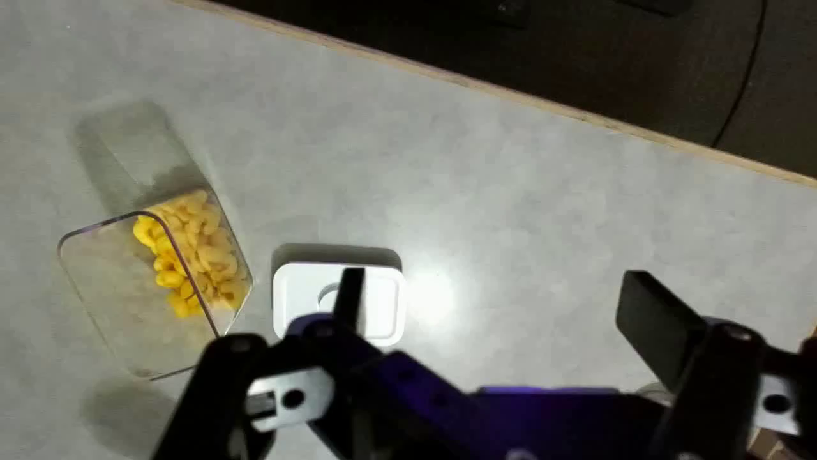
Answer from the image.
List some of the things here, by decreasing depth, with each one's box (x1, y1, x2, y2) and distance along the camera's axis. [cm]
white lid: [273, 263, 407, 347]; 57.5 cm
clear plastic container: [58, 188, 253, 379]; 53.2 cm
yellow pasta: [133, 190, 249, 318]; 51.3 cm

